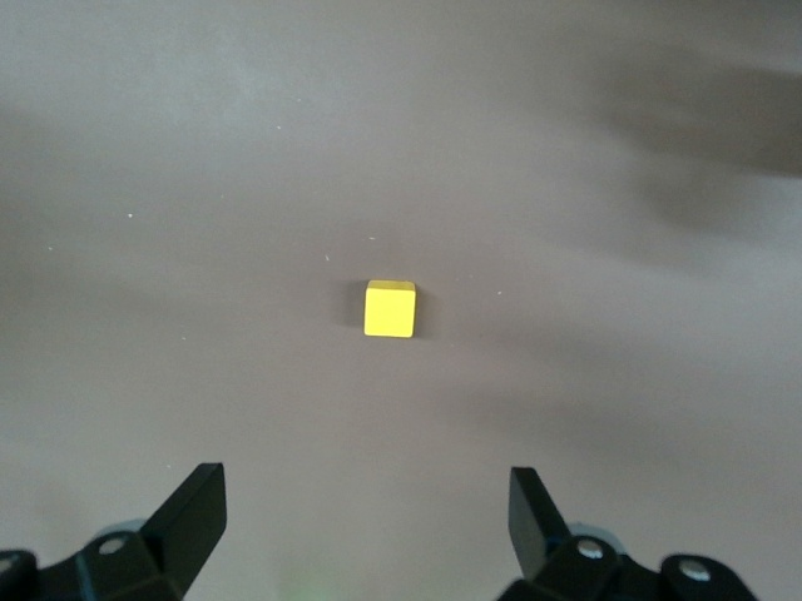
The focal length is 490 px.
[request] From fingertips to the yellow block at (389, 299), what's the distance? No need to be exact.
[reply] 33 centimetres
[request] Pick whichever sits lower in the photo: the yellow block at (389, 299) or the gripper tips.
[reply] the gripper tips
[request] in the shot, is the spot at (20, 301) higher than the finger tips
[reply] yes
